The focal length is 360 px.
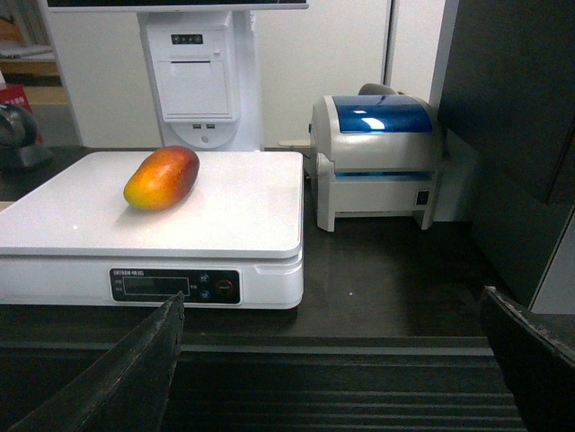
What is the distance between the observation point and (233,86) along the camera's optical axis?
581 millimetres

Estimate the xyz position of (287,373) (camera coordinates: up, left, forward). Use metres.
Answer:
(-0.161, 0.007, 0.394)

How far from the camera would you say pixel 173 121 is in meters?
0.606

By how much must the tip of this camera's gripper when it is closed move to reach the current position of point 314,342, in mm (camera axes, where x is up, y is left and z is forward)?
(-98, -11, 270)

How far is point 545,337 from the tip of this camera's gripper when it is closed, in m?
0.051

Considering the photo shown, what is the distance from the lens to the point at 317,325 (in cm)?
38.3

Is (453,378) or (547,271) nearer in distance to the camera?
(547,271)

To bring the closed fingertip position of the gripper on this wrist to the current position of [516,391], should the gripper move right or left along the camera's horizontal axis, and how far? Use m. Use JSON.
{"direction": "right", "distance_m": 0.043}

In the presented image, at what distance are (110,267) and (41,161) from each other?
0.579 meters

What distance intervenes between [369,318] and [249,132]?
40.6cm

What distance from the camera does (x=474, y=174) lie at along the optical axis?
50.8cm

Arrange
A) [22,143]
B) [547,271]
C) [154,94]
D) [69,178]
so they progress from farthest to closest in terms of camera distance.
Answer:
[22,143]
[154,94]
[69,178]
[547,271]

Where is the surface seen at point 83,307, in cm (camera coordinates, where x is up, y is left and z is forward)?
(-9.2, 23.3, 39.9)

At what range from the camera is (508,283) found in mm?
430

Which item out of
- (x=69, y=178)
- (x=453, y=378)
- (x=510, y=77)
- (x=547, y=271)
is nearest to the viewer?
(x=510, y=77)

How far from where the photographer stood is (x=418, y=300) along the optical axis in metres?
0.416

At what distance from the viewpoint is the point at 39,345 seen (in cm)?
37.2

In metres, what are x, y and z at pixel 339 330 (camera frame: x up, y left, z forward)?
(-0.110, -0.046, 0.376)

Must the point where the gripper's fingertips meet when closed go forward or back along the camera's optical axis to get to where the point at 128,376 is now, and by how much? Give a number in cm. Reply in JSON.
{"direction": "back", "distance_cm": 3.0}

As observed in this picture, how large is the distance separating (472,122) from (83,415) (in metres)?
0.434

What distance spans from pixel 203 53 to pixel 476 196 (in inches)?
18.00

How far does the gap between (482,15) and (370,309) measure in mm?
325

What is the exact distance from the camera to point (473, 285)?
43.6 cm

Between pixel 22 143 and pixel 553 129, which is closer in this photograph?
pixel 553 129

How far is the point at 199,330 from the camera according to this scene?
1.220 feet

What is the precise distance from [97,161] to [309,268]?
0.370 meters

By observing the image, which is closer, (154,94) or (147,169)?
(147,169)
